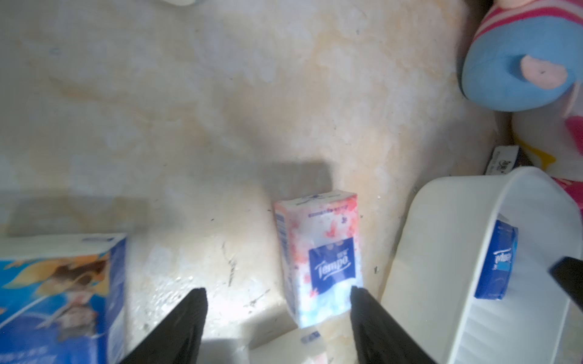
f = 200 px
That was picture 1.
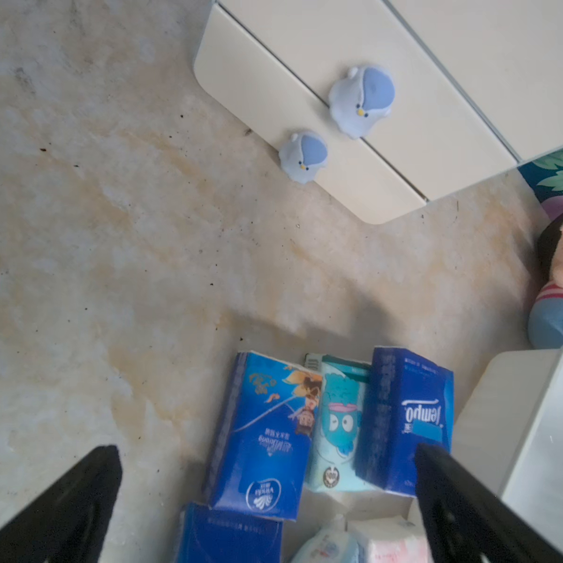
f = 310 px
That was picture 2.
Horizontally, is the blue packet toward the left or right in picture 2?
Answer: Right.
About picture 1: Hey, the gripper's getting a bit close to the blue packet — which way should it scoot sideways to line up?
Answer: Right.
